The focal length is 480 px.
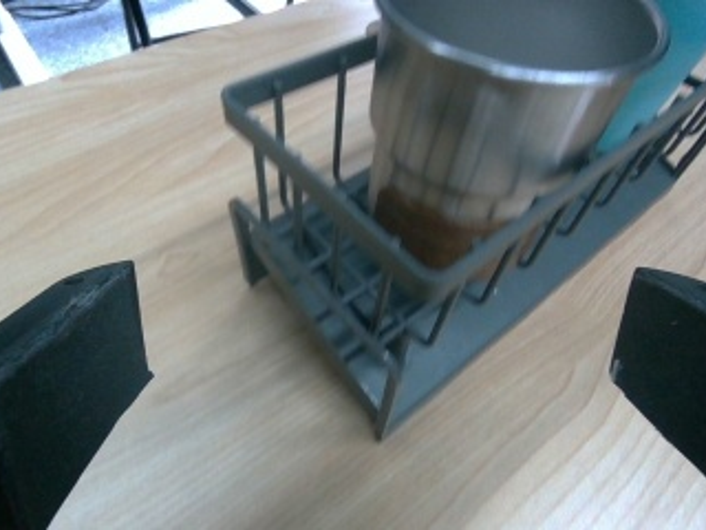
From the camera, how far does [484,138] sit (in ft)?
0.411

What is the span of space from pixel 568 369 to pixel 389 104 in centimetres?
14.3

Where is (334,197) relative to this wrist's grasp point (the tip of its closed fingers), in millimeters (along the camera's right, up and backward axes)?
(-10, 24, -4)

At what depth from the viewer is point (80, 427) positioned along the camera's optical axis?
68 mm

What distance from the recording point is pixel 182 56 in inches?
13.30

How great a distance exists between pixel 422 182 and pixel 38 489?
0.120 m

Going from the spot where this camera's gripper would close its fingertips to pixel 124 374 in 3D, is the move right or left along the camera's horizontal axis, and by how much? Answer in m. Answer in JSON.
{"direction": "left", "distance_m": 0.044}

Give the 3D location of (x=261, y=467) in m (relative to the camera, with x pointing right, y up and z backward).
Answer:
(-0.034, -0.075, -0.175)

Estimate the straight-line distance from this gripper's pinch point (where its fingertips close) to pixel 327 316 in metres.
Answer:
0.074

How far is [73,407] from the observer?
0.066 m

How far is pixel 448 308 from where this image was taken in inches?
5.50

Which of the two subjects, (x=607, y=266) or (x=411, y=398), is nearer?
(x=411, y=398)

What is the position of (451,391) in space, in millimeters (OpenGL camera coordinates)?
(40, -53, -200)

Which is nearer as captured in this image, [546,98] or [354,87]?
[546,98]

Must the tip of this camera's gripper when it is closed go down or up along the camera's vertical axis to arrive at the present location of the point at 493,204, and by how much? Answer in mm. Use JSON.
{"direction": "up", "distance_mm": 26}

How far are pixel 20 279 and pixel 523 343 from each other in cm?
23.2

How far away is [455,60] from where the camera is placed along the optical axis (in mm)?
111

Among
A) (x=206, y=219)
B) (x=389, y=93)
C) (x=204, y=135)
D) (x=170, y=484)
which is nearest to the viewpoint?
(x=389, y=93)

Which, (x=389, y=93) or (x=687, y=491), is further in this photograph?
(x=687, y=491)

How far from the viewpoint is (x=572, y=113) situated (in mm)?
118

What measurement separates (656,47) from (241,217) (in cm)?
13.8

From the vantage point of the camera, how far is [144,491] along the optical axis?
167mm

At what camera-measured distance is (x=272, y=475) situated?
17.4 cm

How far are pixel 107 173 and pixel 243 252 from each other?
0.118m

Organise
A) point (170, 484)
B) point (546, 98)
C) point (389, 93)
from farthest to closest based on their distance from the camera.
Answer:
point (170, 484) → point (389, 93) → point (546, 98)

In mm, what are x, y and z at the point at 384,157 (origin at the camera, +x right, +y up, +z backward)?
(10, 35, -157)

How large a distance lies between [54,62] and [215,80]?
135.5cm
